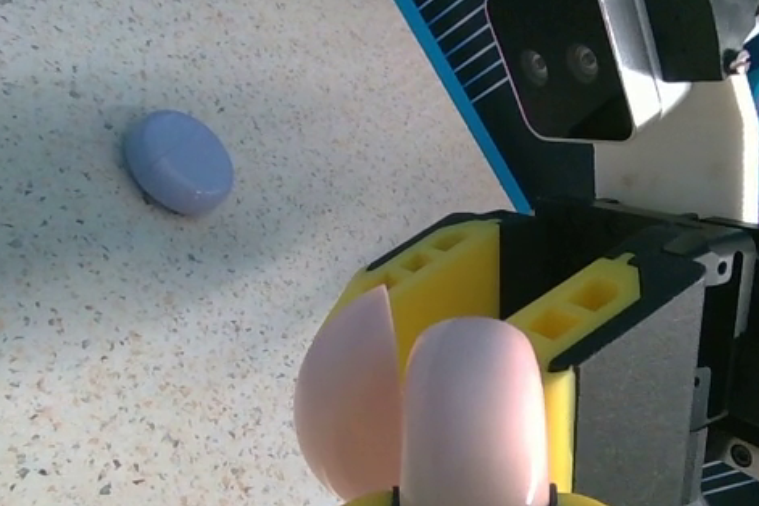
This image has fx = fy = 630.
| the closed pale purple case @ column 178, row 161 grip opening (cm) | 5 |
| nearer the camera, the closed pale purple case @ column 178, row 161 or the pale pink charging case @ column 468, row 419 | pale pink charging case |
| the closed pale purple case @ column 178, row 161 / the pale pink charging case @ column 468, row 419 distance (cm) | 25 |
